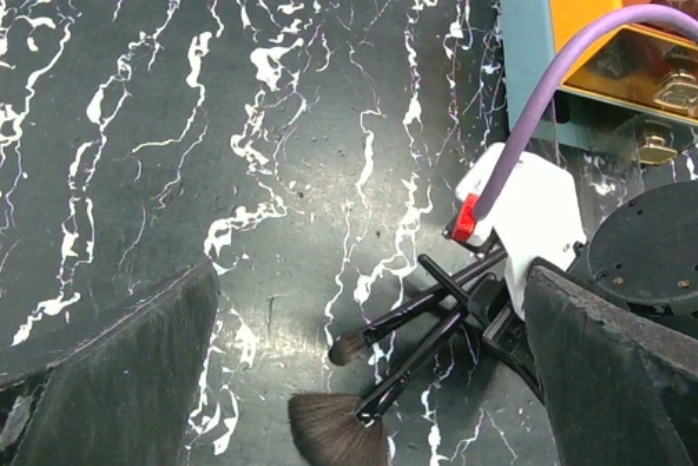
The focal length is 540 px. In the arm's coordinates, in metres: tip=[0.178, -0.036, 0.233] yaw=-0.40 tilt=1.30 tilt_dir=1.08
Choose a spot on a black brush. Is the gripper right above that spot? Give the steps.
Black brush: pixel (351, 345)
Going straight down, the gripper lands at: (261, 374)
Error right in the image ≈ 0.057 m
Error up in the image ≈ 0.021 m
Image right, in the arm's axes = (cos(yaw), sin(yaw)) = (cos(-0.40), sin(-0.40)) = (0.921, -0.389)
Image up, in the arm's axes = (-sin(yaw), cos(yaw)) = (0.389, 0.921)
Move = error right * image right + error up * image up = 0.057 * (0.921, -0.389) + 0.021 * (0.389, 0.921) = (0.061, -0.003) m
Goal = tip + move = (0.178, -0.036) + (0.061, -0.003) = (0.239, -0.039) m
Length of the move = sqrt(0.061^2 + (-0.003)^2) = 0.061 m
Lined up (within 0.02 m)? 0.061 >= 0.02, so no
